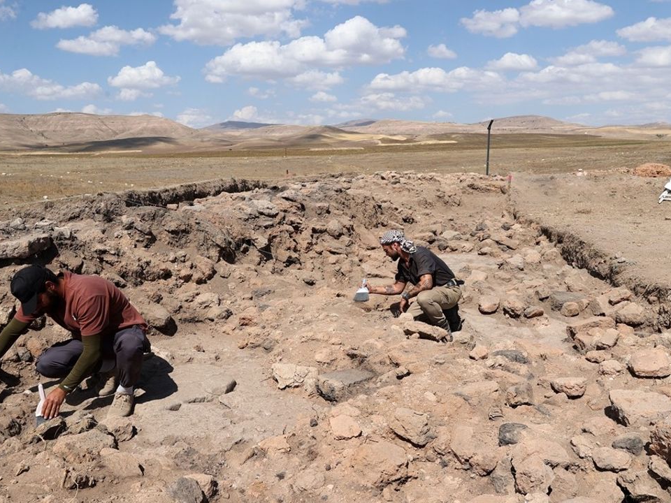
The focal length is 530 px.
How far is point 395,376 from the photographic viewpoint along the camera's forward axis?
453 centimetres

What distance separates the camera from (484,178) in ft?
54.1

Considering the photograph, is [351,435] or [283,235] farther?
[283,235]

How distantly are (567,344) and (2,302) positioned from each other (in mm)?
5896

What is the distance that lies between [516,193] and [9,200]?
1579 cm

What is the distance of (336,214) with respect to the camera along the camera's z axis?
1107 cm

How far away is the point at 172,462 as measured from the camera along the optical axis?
3.69 m

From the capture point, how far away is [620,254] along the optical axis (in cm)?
833

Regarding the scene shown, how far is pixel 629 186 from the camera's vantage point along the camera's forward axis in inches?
562

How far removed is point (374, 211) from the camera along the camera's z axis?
12.3 metres

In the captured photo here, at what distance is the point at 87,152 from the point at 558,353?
85.5 metres

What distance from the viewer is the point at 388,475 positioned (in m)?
3.36

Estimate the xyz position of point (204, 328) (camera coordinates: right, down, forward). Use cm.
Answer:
(-155, 92, 636)

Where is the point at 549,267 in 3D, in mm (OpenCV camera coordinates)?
(3838, 295, 9326)

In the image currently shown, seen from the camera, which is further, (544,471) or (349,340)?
(349,340)

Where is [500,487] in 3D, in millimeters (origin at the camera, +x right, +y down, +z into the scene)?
(1037, 1478, 3266)

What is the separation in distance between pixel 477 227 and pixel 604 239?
3322 millimetres

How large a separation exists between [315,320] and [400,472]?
2.77m

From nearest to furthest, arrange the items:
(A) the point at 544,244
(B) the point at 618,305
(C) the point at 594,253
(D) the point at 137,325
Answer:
1. (D) the point at 137,325
2. (B) the point at 618,305
3. (C) the point at 594,253
4. (A) the point at 544,244

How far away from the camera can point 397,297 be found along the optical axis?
6.81m

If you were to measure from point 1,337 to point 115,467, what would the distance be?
148cm

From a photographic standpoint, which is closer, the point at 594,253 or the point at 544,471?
the point at 544,471

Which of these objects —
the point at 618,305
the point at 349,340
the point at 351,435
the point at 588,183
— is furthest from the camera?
the point at 588,183
